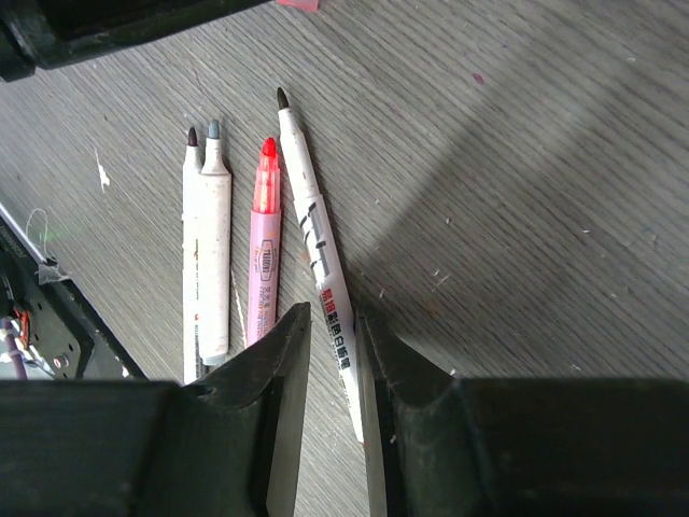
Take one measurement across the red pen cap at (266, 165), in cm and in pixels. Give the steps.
Real size ≈ 2.5 cm
Opposite edges: (266, 139), (266, 212)
Size in the image = 212 - 139 = 73 px
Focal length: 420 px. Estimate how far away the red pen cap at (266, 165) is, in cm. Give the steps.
Distance = focal length × real size / size in the image = 420 × 2.5 / 73 = 14.4 cm
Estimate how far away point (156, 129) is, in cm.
18.3
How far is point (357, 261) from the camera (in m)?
0.146
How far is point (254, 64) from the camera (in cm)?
14.4
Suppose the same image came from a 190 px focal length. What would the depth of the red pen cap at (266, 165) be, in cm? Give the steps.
Distance = focal length × real size / size in the image = 190 × 2.5 / 73 = 6.5 cm
